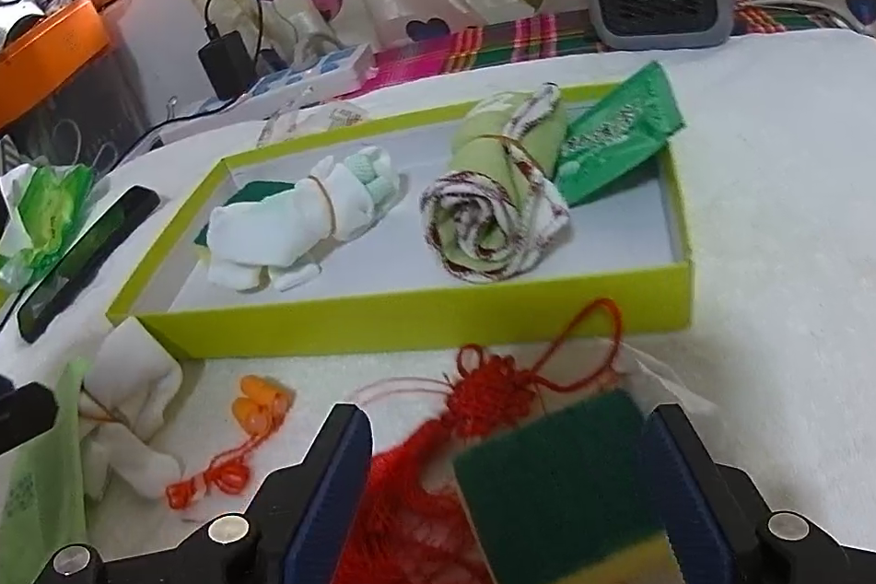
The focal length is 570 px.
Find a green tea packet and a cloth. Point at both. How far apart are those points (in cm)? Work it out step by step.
Green tea packet: at (636, 118), depth ≈ 25.5 cm
Cloth: at (493, 214), depth ≈ 22.6 cm
Gap across the image ≈ 8.3 cm
Depth gap = 25.5 - 22.6 = 2.9 cm
Total distance = sqrt(gap across the image^2 + depth gap^2) = sqrt(8.3^2 + 2.9^2) = 8.8 cm
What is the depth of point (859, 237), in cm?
21.4
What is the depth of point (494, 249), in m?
0.237
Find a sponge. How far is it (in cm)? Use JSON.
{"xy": [564, 521], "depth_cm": 13.1}
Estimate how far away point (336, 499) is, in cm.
8.8
